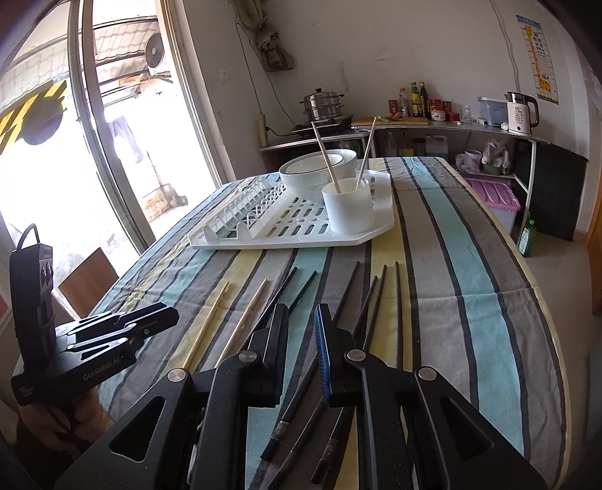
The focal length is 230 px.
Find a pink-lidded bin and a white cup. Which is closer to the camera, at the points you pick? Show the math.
Pink-lidded bin: at (484, 187), depth ≈ 105.0 cm
White cup: at (350, 210), depth ≈ 29.2 cm
Depths: 29.2 < 105.0
Closer to the camera: white cup
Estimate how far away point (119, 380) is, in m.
0.191
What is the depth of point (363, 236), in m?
0.285
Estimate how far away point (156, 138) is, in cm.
234.6
